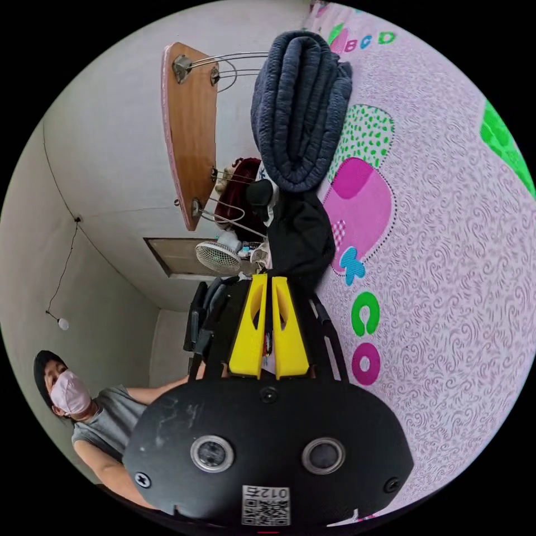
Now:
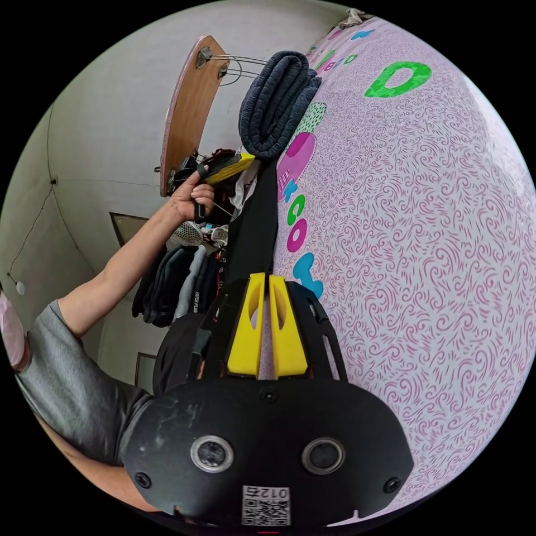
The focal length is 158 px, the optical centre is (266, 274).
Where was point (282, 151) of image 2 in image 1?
[323, 178]
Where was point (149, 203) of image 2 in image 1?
[181, 224]
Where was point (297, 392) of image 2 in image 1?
on the gripper
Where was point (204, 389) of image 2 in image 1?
on the gripper
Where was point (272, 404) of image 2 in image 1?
on the gripper
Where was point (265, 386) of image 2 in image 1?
on the gripper
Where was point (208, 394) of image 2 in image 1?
on the gripper
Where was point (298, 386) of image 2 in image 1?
on the gripper
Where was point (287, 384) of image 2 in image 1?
on the gripper
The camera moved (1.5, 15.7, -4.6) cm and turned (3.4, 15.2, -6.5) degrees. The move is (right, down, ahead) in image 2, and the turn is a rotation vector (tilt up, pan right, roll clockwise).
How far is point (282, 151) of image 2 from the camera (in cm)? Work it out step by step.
Match in image 1: (323, 178)
Lens distortion: too large to triangulate
Depth by eye ≈ 32.6 cm
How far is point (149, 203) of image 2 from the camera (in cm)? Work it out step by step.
Match in image 1: (181, 224)
Lens distortion: too large to triangulate
Depth by eye ≈ 119.4 cm
